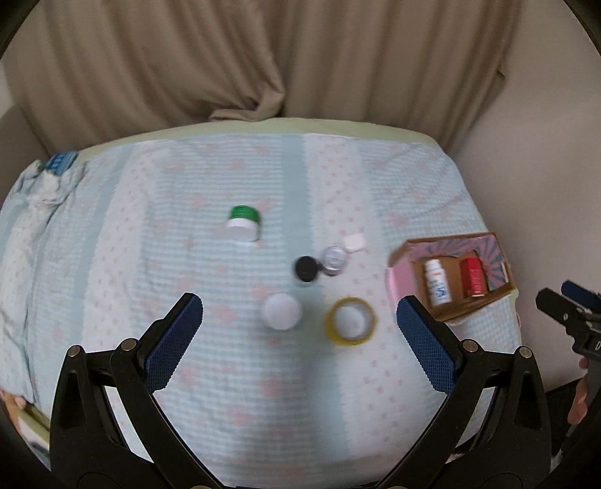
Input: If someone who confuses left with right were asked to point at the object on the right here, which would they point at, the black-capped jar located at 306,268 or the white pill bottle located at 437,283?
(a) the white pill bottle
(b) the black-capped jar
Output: b
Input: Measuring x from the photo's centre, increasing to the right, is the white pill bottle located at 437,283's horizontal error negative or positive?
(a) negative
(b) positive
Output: b
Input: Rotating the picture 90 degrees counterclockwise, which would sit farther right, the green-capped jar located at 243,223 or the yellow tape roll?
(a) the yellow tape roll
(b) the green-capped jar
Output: a
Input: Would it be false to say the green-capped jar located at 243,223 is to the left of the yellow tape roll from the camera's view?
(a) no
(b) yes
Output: a
